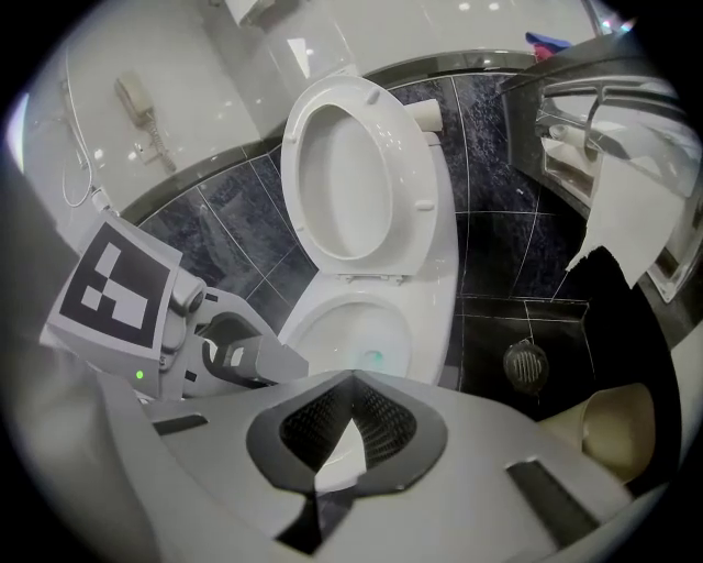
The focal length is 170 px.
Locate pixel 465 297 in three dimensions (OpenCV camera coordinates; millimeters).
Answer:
(537, 62, 701)

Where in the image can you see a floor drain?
(525, 365)

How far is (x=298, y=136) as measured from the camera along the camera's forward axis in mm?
274

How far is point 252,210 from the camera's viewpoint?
1.740 feet

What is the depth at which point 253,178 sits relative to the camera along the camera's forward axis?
1.676 feet

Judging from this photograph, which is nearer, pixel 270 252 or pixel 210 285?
pixel 210 285

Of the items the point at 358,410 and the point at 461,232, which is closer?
the point at 358,410

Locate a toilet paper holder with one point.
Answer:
(571, 168)

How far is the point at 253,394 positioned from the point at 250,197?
67.6 cm

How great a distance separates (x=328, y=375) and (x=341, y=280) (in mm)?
381

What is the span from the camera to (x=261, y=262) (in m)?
0.59

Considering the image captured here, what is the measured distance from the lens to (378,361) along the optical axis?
503 mm

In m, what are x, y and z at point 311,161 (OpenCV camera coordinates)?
(-0.090, -0.269, 0.308)

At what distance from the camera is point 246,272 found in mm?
538

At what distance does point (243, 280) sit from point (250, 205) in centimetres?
28.1

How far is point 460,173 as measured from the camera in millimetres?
377

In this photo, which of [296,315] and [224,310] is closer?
[224,310]

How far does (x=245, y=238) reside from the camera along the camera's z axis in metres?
0.52

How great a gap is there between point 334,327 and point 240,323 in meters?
0.35

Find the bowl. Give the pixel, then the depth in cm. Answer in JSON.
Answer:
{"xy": [357, 323], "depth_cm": 49.8}
